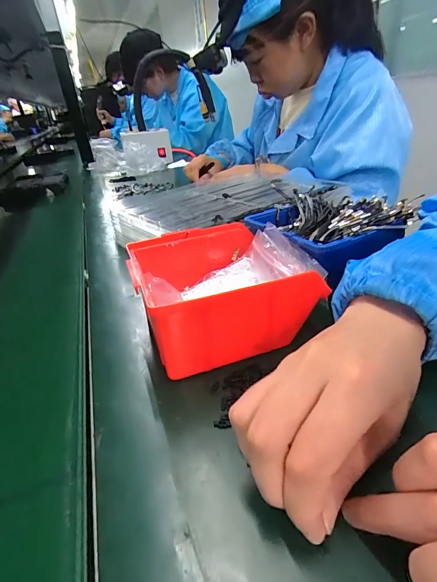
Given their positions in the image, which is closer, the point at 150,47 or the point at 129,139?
the point at 129,139

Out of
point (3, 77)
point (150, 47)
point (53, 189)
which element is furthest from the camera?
point (3, 77)

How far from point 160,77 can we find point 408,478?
4.231 feet

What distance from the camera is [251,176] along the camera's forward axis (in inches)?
22.76

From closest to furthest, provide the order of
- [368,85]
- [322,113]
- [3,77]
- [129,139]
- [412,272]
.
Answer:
[412,272], [368,85], [322,113], [129,139], [3,77]

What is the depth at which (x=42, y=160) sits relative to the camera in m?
1.37

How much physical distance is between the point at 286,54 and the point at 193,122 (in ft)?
2.38

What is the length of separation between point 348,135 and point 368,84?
7.7 centimetres

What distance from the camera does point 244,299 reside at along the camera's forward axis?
21.7 centimetres

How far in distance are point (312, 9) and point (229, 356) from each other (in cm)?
55.3

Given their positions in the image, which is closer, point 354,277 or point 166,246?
point 354,277

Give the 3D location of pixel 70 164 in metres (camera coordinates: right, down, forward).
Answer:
(-0.641, -0.548, 1.421)

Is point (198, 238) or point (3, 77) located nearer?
point (198, 238)

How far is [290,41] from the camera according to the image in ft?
1.72

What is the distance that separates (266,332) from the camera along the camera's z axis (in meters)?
0.24

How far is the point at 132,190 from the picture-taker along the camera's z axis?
75.4 cm

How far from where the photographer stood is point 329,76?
1.847 ft

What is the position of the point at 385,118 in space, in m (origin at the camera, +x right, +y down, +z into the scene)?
(0.278, -0.288, 0.546)

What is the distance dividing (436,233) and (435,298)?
0.280 ft

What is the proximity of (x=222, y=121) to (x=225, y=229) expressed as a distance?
1.20 m

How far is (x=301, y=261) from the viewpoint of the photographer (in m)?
0.26

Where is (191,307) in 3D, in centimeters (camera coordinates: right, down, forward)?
(-1.7, 1.0, 20.5)

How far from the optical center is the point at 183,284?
0.33 meters
